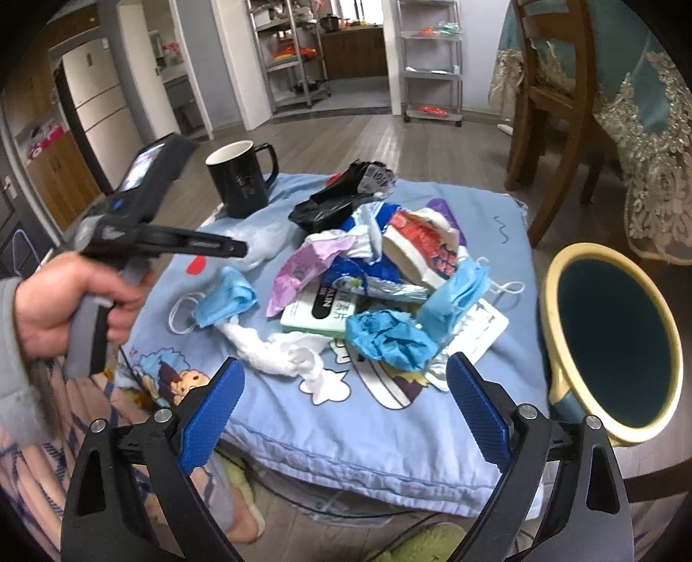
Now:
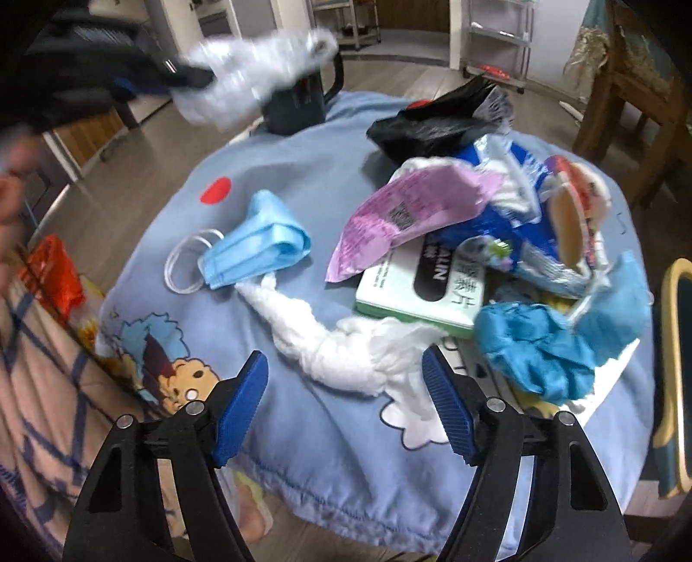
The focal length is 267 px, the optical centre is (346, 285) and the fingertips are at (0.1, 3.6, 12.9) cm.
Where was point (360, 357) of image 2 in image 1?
[278, 352]
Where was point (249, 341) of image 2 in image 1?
[224, 354]
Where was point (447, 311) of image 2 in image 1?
[331, 323]
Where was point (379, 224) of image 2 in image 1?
[289, 280]
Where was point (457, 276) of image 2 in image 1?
[337, 302]
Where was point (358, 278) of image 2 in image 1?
[282, 312]
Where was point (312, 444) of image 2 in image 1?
[260, 406]
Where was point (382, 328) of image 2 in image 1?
[288, 337]
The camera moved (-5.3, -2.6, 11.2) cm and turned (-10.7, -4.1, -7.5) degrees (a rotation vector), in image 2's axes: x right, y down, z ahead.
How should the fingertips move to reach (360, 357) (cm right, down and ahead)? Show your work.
Same point in image 1: (278, 352)
Lens distortion: small
Without the rotation = (278, 352) rotated by (10.7, 4.1, 7.5) degrees = (295, 293)
Shift in x = 295 - 360 = -65 px
Pixels from centre = 295 - 346 = -51 px
Depth = (focal length * move right - pixels from centre * move ahead) / shift = (267 * (-5.3) - (-51) * 11.2) / (-65) = (-1415.1 - (-571.2)) / (-65) = -843.9 / (-65) = 13.0 cm
Right of the camera = (x - centre x) * depth / focal length = (360 - 346) * 13.0 / 267 = 0.7 cm
Down from the camera = (y - centre y) * depth / focal length = (357 - 285) * 13.0 / 267 = 3.5 cm
From the fingertips = (right, down, depth) - fingertips = (0.7, 3.5, 13.0) - (0.1, 3.6, 12.9) = (0.6, -0.1, 0.1) cm
Would the fingertips close on that exact spot? yes
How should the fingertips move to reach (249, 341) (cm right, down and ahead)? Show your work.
Same point in image 1: (224, 354)
Lens distortion: too large to triangulate
Depth by eye ≈ 15.5 cm
Right of the camera ≈ -6.0 cm
Down from the camera ≈ 3.4 cm
From the fingertips = (right, down, depth) - fingertips = (-6.0, 3.4, 15.5) - (0.1, 3.6, 12.9) = (-6.1, -0.2, 2.6) cm
Would the fingertips close on that exact spot? no
